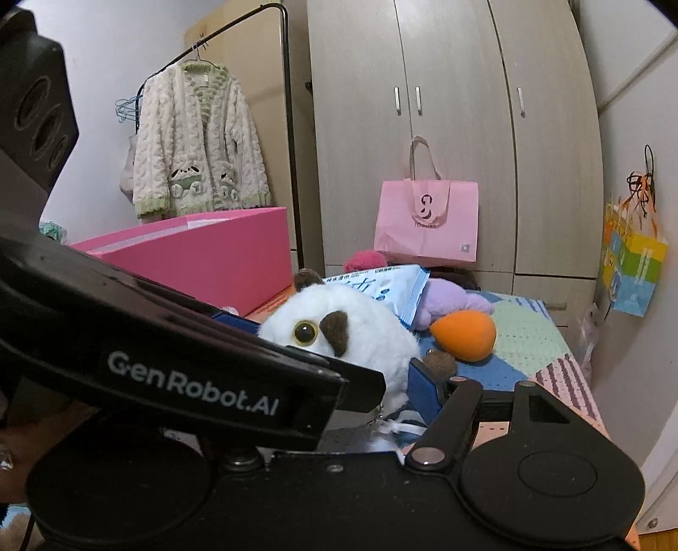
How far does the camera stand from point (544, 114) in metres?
0.75

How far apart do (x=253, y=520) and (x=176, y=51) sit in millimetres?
2140

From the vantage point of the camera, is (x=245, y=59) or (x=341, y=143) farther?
(x=245, y=59)

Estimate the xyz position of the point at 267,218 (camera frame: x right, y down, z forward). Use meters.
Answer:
(-0.082, -0.092, 0.378)

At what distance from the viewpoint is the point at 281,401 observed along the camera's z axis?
6.1 cm

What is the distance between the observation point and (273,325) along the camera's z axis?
13.3 centimetres

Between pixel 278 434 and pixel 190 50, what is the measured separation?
1.48 m

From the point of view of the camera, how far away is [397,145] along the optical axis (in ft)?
3.18

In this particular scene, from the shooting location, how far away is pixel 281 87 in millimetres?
1134

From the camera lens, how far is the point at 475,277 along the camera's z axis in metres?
1.01

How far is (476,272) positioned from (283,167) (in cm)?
87.1

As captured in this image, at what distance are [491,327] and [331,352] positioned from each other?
5.99 inches

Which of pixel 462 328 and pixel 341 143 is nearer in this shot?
pixel 462 328

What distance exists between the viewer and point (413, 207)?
0.93 meters

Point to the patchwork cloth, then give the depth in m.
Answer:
(525, 335), 0.261 m

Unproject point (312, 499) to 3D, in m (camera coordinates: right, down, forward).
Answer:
(-0.004, 0.036, 0.047)

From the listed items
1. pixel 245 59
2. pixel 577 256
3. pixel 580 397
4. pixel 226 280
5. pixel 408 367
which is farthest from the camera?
pixel 245 59

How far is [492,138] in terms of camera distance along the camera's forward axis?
0.85 meters
